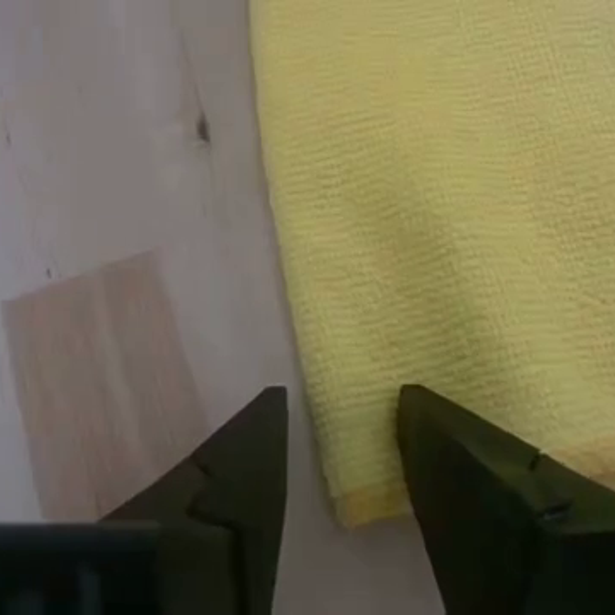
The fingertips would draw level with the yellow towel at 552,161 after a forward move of 0.020 m.
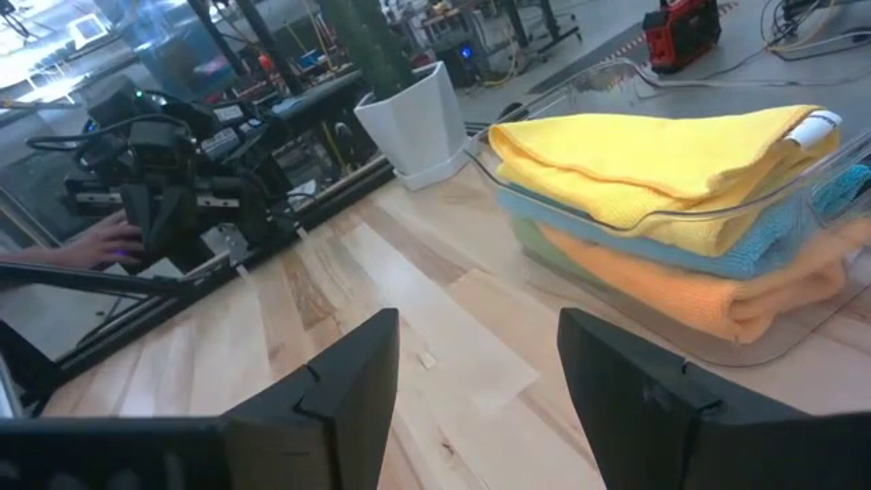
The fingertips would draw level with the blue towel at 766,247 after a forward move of 0.100 m.
